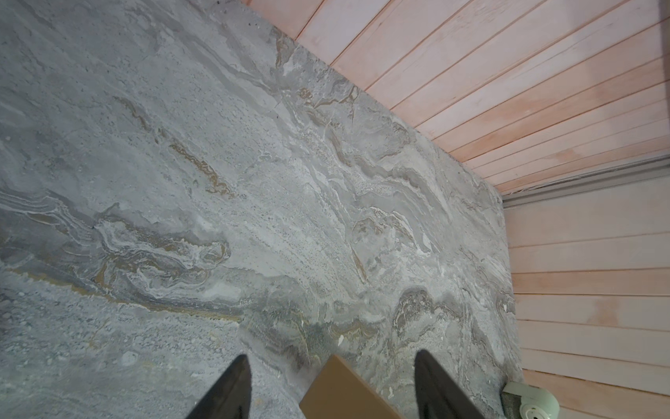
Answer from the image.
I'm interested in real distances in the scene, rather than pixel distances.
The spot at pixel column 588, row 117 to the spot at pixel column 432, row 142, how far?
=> 0.285 meters
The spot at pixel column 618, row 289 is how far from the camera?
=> 0.627 meters
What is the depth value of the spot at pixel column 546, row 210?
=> 0.765 meters
